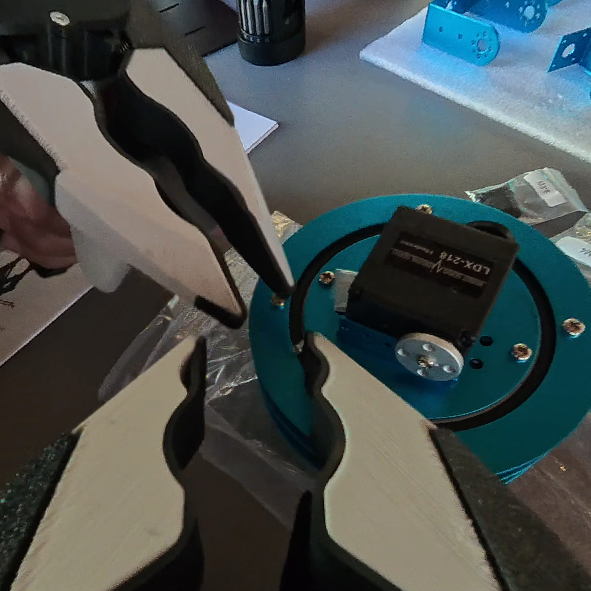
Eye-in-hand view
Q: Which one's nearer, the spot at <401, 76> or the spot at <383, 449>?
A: the spot at <383, 449>
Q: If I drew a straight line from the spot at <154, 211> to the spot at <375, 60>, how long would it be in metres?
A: 0.325m
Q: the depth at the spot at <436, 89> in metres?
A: 0.378m
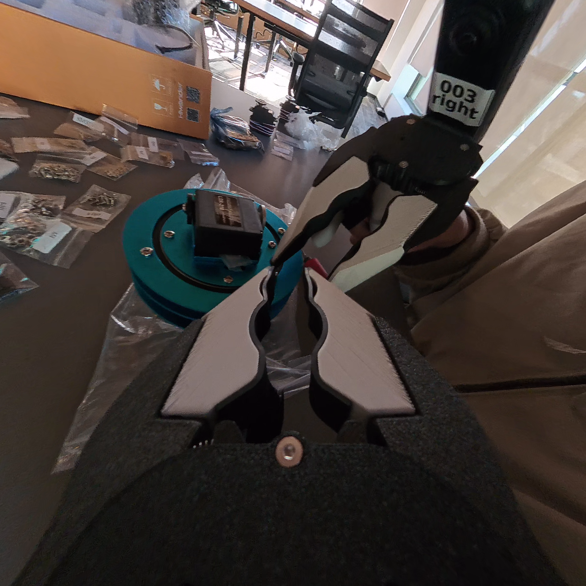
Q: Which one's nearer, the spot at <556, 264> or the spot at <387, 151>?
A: the spot at <387, 151>
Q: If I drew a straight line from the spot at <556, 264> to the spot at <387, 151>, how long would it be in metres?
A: 0.179m
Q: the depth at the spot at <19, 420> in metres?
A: 0.142m
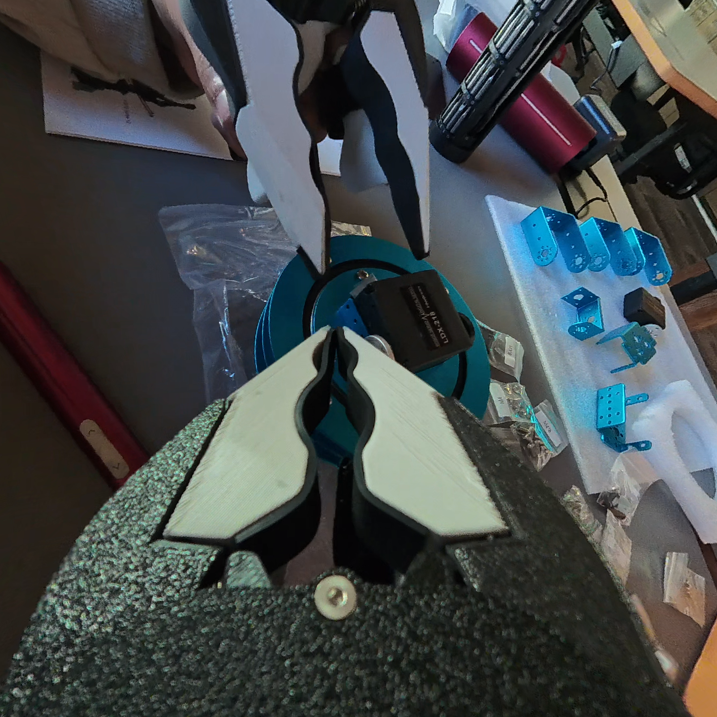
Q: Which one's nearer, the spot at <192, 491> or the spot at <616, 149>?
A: the spot at <192, 491>
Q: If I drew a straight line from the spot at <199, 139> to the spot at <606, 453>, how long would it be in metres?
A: 0.421m
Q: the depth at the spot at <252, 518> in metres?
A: 0.065m
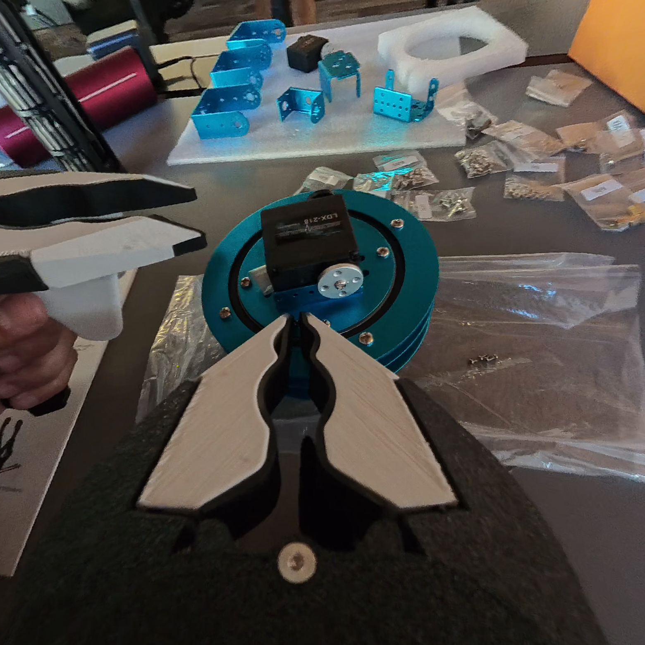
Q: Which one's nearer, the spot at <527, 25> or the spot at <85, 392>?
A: the spot at <85, 392>
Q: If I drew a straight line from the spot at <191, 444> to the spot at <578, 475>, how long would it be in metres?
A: 0.195m
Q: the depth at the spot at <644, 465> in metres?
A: 0.170m
